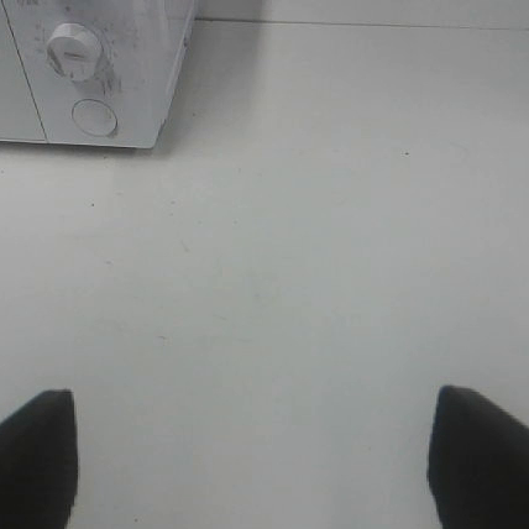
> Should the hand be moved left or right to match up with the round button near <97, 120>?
left
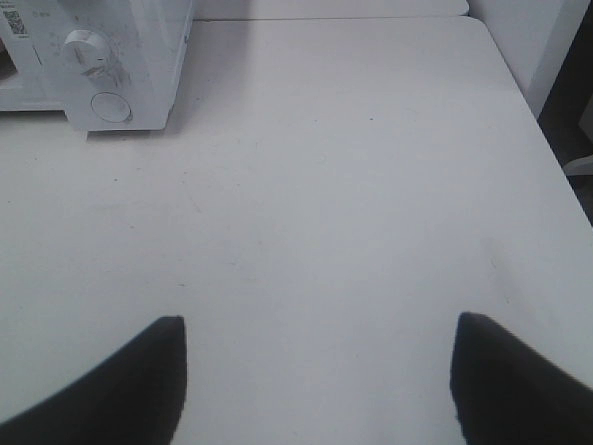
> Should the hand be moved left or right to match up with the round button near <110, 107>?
left
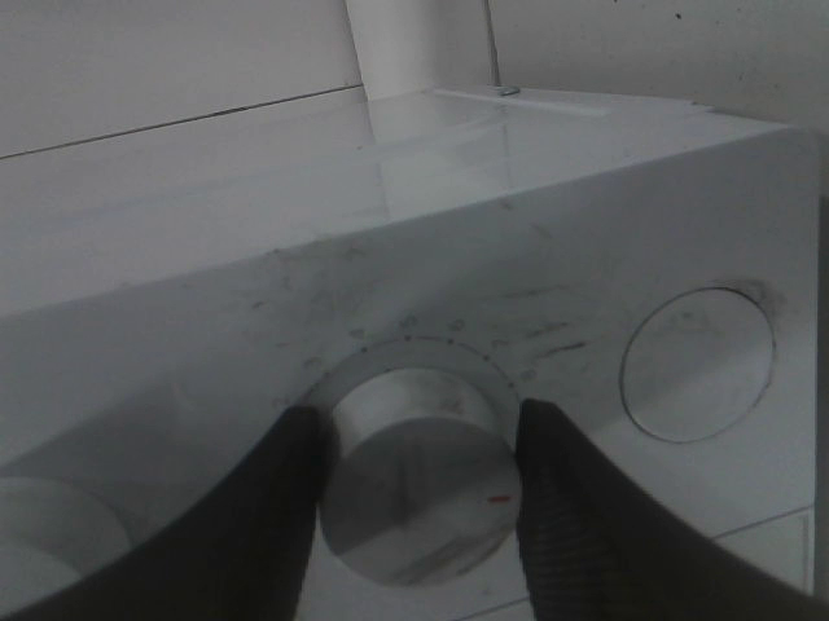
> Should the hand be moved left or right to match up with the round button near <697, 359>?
right
